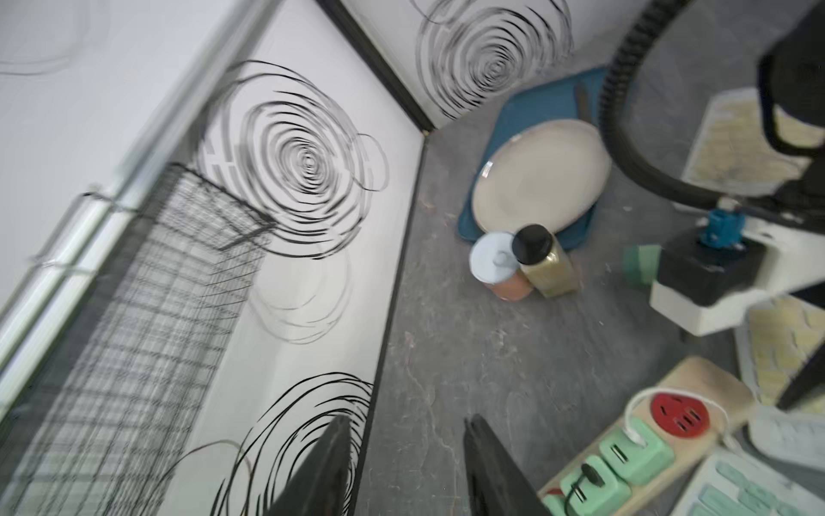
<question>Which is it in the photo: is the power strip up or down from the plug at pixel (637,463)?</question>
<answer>up</answer>
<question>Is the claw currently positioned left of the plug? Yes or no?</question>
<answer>yes</answer>
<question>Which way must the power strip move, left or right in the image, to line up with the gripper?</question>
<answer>left</answer>
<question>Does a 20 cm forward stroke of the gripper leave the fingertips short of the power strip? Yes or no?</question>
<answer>no</answer>
